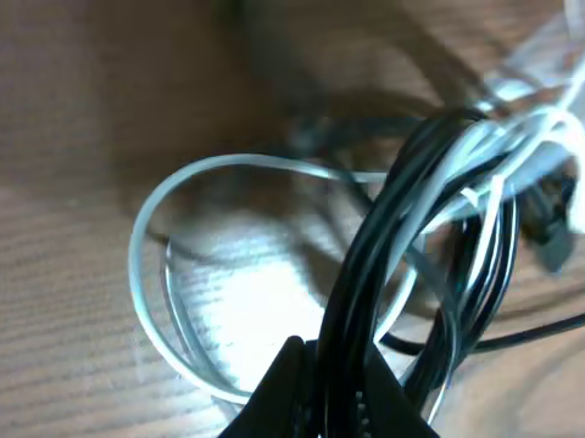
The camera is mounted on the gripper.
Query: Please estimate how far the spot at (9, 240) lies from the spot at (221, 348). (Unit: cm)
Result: 7.2 cm
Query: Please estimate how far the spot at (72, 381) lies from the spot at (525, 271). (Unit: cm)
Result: 17.0 cm
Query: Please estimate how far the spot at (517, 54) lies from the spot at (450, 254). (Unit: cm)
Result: 7.2 cm
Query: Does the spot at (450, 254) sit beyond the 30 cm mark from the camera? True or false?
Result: false
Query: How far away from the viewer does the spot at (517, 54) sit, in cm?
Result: 12.3 cm
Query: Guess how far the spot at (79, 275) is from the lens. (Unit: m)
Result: 0.128 m
